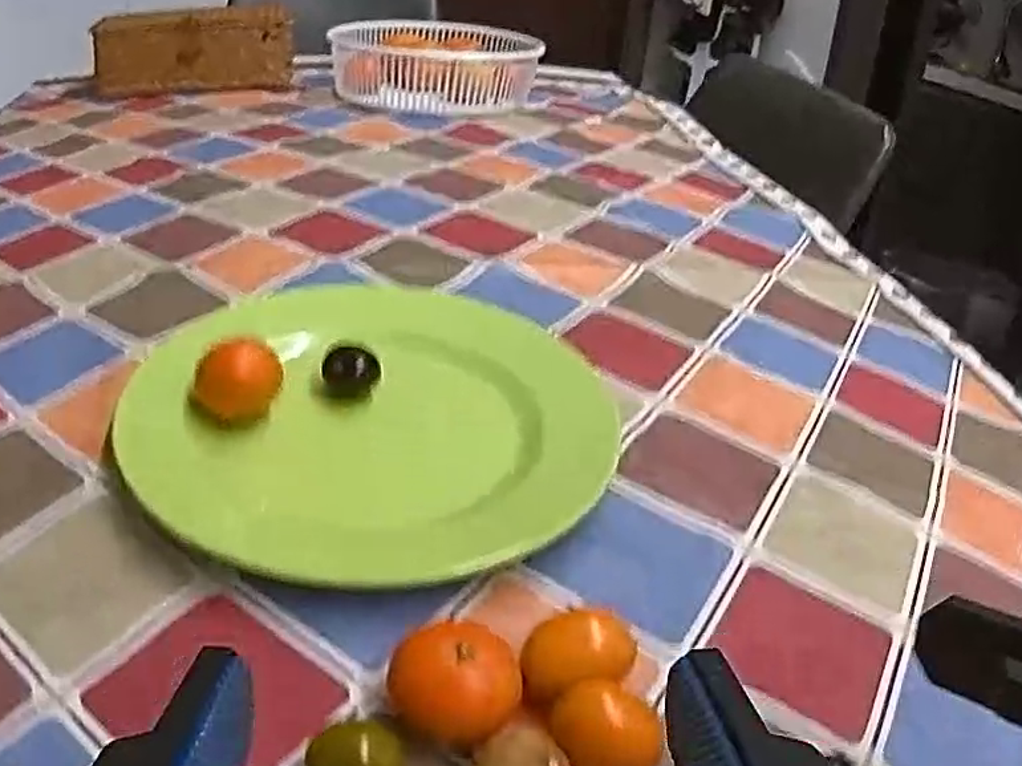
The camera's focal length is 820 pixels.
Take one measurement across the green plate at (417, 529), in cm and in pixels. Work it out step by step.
Real size ≈ 21.9 cm
Edge pixels: (108, 438), (623, 438)
Size in pixels = 623 - 108 = 515 px
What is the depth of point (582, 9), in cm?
228.4
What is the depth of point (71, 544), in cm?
29.6
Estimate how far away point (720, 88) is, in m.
0.911
